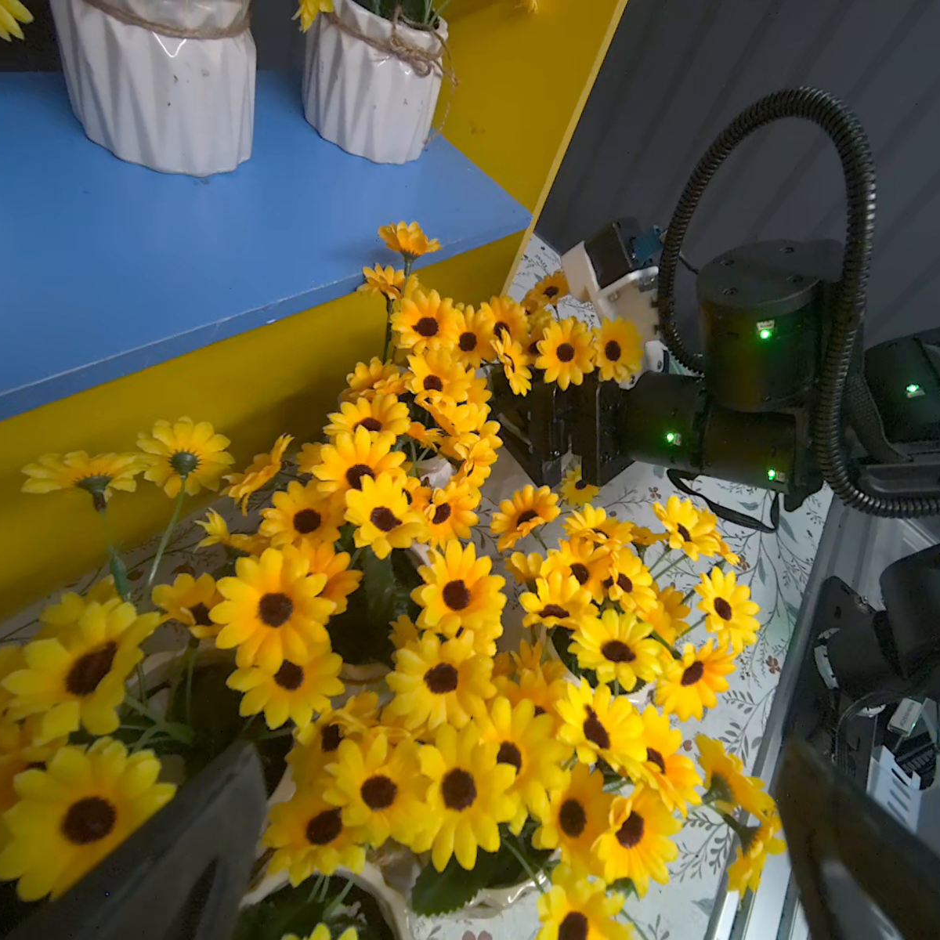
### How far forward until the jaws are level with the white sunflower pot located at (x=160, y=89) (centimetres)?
25.6

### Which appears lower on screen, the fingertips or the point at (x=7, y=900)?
The point at (x=7, y=900).

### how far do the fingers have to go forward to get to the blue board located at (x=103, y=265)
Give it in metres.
0.197

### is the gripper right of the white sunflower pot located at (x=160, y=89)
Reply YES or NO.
YES.

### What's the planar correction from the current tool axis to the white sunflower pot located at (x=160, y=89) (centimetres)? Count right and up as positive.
[-18.0, 12.8]

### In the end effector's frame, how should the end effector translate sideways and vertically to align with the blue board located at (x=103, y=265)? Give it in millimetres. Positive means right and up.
[-193, 57]

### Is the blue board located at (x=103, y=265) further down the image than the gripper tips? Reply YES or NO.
NO.

